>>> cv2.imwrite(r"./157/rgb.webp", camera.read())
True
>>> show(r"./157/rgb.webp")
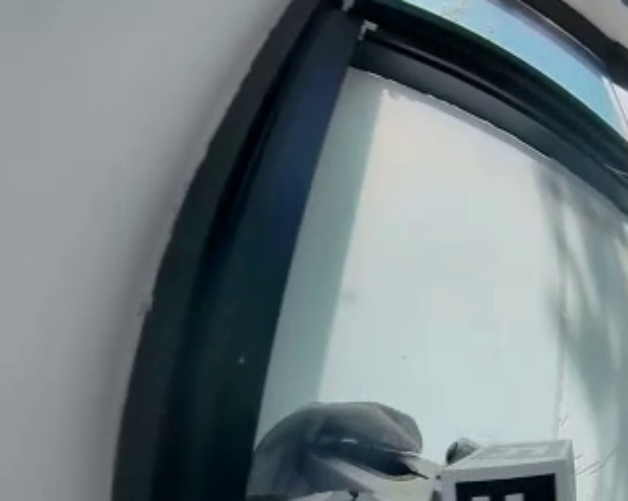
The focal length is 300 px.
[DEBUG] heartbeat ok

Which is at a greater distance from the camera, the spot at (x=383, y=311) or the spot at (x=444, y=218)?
spot at (x=444, y=218)

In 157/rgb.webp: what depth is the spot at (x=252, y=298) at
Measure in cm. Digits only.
23

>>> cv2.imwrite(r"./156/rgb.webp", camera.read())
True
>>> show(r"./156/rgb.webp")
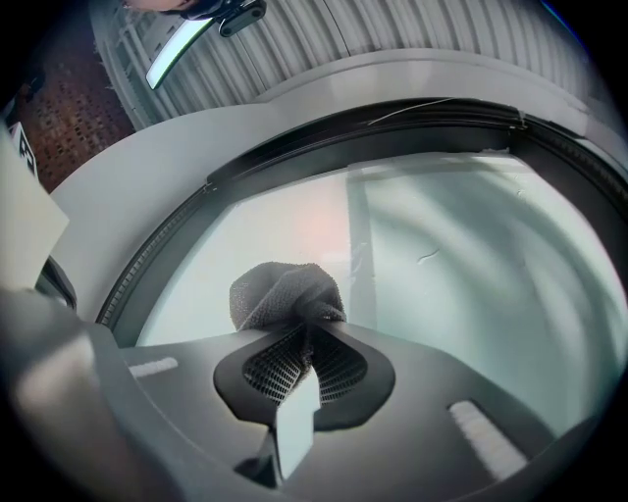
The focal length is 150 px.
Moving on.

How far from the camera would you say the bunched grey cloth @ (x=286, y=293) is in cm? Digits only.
10

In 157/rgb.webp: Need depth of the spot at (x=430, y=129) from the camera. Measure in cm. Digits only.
45

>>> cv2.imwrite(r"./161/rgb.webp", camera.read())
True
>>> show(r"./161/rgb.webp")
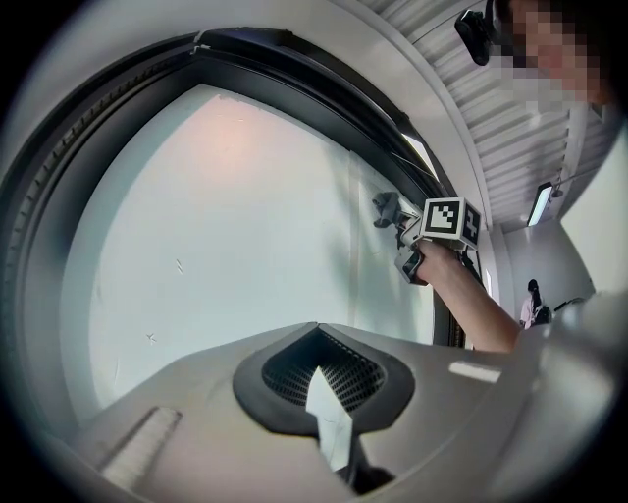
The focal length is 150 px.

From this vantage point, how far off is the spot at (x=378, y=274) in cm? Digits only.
28

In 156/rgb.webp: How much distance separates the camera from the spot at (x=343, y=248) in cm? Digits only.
16

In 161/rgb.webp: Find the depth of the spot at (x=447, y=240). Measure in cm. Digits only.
18

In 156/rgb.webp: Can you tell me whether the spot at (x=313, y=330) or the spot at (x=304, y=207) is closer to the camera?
spot at (x=313, y=330)

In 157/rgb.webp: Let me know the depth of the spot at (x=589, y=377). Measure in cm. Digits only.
33

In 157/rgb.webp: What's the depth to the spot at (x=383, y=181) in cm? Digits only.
40

